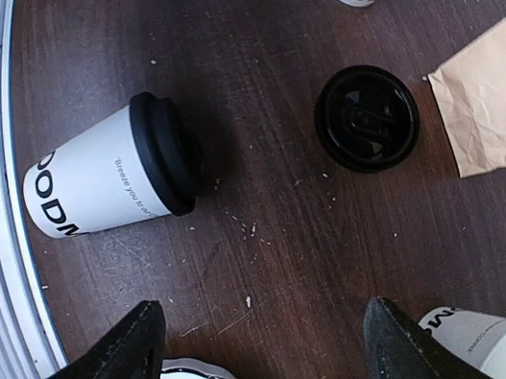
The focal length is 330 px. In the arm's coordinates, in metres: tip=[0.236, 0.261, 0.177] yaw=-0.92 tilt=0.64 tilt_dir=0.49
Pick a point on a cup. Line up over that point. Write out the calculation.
Cup: at (496, 343)
Going straight down, the gripper lands at: (241, 257)
Gap right in the picture ≈ 0.169 m
Gap up in the picture ≈ -0.071 m
Picture right, in the arm's axes = (cos(yaw), sin(yaw)) = (cos(-0.92), sin(-0.92)) = (0.606, -0.796)
Picture up, in the arm's axes = (-sin(yaw), cos(yaw)) = (0.796, 0.606)
Move = gap right × picture right + gap up × picture up = 0.169 × (0.606, -0.796) + (-0.071) × (0.796, 0.606) = (0.046, -0.178) m
Target = tip + move = (0.236, 0.261) + (0.046, -0.178) = (0.282, 0.083) m
Length of the move = √(0.046² + (-0.178)²) = 0.184 m
Already lined up (within 0.02 m)? 0.184 ≥ 0.02, so no
